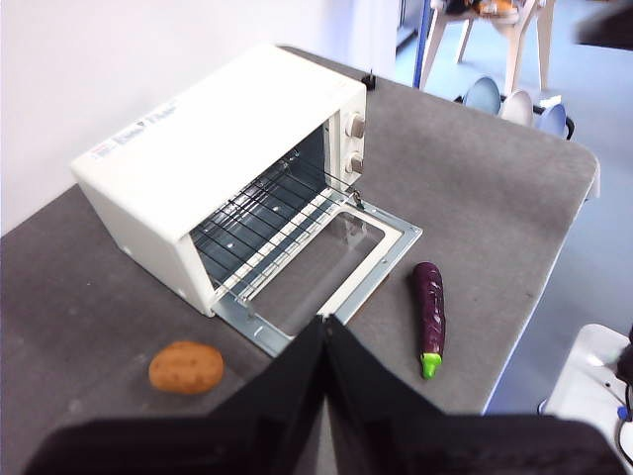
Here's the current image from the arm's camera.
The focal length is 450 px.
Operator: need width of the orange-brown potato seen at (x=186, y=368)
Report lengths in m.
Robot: Maybe 0.065 m.
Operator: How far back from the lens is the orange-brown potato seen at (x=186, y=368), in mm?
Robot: 552 mm from the camera.
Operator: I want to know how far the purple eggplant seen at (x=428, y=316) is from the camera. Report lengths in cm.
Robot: Close to 60.5 cm.
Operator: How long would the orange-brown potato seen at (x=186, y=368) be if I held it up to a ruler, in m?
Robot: It measures roughly 0.094 m.
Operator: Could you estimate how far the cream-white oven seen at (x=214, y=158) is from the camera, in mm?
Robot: 552 mm.
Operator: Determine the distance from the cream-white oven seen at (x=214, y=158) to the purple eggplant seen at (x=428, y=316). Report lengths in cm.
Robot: About 34.6 cm, straight-line.
